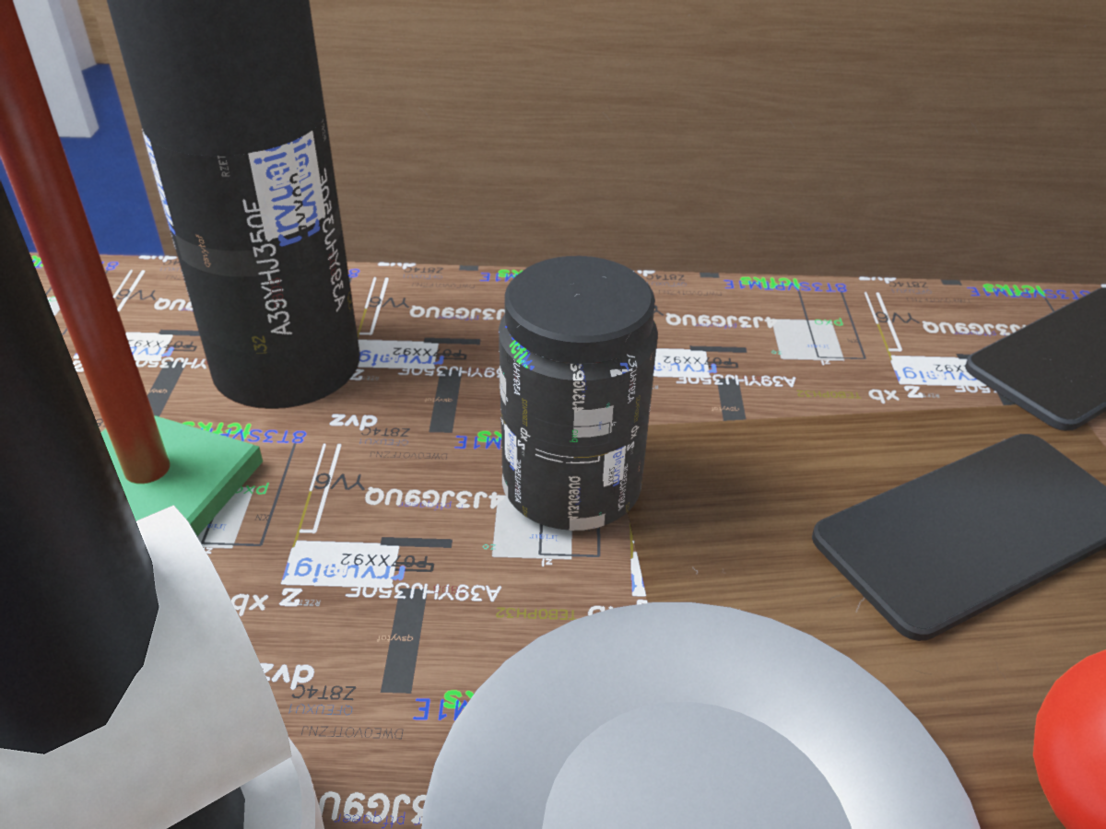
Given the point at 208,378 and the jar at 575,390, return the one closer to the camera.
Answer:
jar at 575,390
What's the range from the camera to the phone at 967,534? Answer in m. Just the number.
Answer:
0.472
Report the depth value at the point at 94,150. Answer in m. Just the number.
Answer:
2.386
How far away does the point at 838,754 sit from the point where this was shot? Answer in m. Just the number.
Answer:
0.383
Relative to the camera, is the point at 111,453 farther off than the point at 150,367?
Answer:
no
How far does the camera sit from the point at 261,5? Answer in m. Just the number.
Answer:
0.414
